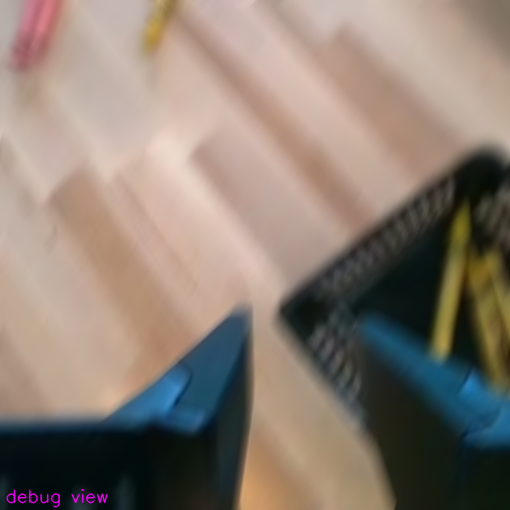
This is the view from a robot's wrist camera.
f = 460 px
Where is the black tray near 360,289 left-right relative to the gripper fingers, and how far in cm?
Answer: 3.6 cm to the right
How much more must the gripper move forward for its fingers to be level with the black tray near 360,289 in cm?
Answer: 12.3 cm
